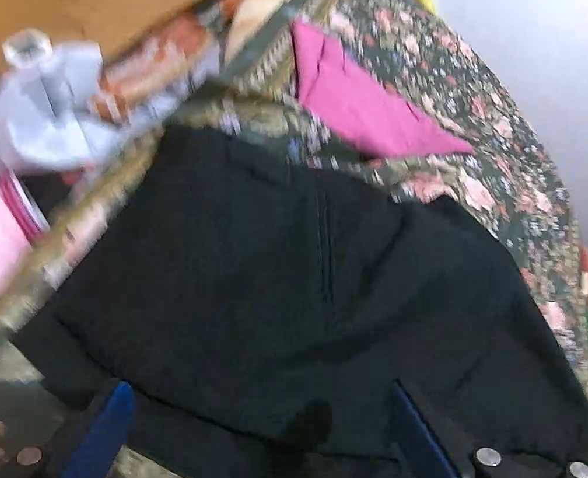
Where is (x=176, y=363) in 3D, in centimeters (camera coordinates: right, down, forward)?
(-5.0, 5.3, 14.0)

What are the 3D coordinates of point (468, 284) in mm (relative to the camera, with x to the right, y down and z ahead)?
(119, 27, 223)

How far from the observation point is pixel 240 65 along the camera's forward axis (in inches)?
13.20

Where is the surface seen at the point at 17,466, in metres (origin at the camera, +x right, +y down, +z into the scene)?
(-0.062, 0.049, 0.050)

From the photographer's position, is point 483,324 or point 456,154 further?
point 456,154

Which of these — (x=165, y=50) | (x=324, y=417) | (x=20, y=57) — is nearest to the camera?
(x=324, y=417)

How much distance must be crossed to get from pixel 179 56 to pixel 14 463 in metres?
0.451

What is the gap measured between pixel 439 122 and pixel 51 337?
0.621 m

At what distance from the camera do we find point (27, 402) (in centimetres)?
11.0

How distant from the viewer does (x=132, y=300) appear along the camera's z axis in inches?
5.92

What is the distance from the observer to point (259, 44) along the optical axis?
1.199 feet

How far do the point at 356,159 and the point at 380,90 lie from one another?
0.160 metres

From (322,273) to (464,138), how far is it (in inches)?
17.47

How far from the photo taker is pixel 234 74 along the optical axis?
0.325 metres

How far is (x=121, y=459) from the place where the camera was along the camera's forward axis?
113 millimetres

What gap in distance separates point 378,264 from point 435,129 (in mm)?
359

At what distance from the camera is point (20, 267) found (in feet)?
0.483

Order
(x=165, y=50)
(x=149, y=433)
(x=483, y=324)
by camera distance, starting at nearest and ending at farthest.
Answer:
(x=149, y=433), (x=483, y=324), (x=165, y=50)

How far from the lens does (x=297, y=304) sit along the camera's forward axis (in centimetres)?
18.1

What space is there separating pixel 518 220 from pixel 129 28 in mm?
527

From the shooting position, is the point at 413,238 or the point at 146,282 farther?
the point at 413,238

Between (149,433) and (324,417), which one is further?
(324,417)

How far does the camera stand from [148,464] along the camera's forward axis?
115mm
